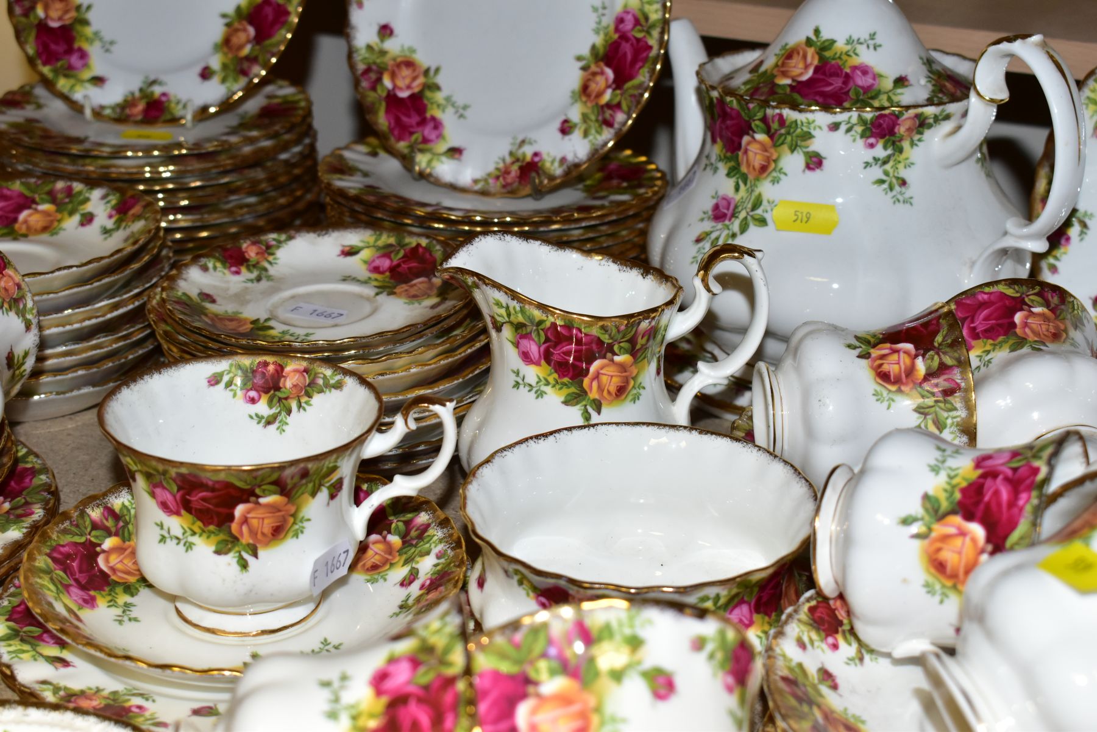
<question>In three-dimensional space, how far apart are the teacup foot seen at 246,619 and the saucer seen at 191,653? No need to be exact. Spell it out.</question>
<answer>twenty-one millimetres</answer>
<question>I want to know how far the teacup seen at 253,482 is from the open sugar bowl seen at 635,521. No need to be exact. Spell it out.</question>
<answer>one hundred thirty-one millimetres</answer>
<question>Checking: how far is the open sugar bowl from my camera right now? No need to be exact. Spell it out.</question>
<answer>five hundred ninety-seven millimetres</answer>
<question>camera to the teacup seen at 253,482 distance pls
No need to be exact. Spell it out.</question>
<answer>five hundred forty millimetres</answer>
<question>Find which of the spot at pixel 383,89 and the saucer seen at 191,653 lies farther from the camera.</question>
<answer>the spot at pixel 383,89</answer>
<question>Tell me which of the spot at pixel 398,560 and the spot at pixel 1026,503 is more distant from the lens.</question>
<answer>the spot at pixel 398,560</answer>
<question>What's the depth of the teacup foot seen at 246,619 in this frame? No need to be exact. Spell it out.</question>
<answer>five hundred seventy-five millimetres</answer>
